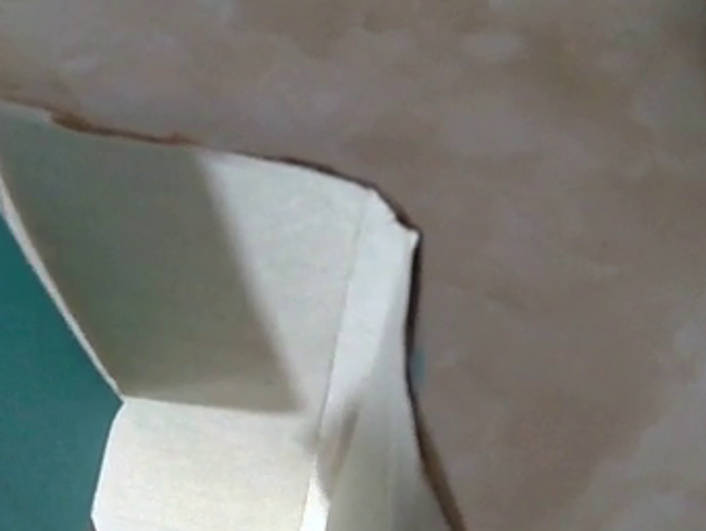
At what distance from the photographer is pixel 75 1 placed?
0.749 feet

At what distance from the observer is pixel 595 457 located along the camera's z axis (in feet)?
0.61

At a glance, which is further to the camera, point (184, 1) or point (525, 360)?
point (184, 1)

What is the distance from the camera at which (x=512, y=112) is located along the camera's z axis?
232 mm

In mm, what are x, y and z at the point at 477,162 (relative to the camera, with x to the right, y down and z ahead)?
(33, -27, 222)

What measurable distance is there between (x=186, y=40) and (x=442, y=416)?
12.4 cm

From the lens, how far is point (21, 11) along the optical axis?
0.22 m

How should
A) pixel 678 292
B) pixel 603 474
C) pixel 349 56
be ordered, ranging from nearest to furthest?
1. pixel 603 474
2. pixel 678 292
3. pixel 349 56

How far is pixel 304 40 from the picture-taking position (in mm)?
233

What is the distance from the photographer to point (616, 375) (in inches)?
7.77

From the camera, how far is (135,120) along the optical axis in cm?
21.2

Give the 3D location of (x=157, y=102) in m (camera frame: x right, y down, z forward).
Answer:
(-0.051, -0.042, 0.216)

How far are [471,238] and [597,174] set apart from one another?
0.04 meters

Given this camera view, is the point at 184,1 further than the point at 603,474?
Yes

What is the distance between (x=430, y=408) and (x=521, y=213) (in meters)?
0.06

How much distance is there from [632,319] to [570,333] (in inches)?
0.69

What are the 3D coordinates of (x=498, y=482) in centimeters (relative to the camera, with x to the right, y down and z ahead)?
(3.3, 4.9, 18.0)

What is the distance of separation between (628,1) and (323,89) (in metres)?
0.10

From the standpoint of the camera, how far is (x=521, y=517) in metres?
0.18

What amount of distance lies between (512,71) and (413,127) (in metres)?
0.04

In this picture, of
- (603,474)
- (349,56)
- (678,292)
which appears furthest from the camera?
(349,56)

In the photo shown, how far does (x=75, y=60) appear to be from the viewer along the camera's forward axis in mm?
219
